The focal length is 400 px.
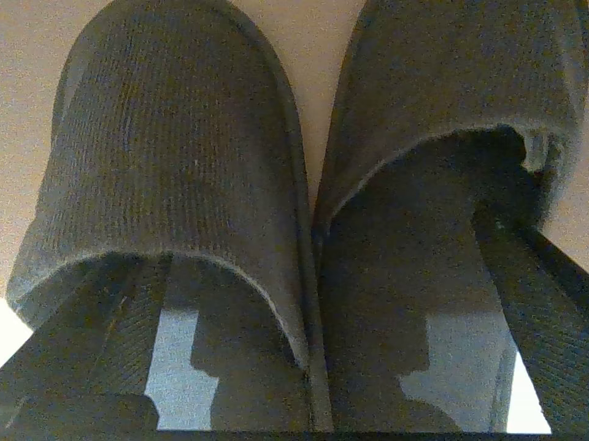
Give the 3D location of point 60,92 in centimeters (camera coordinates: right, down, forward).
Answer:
(-10.7, -5.9, 18.2)

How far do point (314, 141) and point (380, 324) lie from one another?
0.281 ft

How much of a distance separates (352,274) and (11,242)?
146 mm

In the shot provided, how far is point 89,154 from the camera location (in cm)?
11.3

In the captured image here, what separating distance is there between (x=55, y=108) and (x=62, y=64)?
0.080ft

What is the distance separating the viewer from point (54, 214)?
106mm

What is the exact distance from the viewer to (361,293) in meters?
0.166

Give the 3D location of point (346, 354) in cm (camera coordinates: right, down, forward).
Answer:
(2.2, 5.5, 16.2)

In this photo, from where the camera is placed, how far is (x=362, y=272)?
168 millimetres

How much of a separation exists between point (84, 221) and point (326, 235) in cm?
9.8

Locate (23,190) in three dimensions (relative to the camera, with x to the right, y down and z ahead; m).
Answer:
(-0.119, -0.013, 0.174)

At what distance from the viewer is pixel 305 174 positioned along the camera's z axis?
0.577 feet

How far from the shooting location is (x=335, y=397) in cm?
15.9

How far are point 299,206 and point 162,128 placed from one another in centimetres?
6.8

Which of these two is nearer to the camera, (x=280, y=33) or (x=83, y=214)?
(x=83, y=214)

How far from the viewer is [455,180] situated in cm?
17.2

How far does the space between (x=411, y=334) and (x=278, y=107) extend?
4.47 inches

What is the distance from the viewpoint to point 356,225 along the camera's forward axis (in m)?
0.172

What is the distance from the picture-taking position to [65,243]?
98mm

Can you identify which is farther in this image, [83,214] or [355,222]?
[355,222]
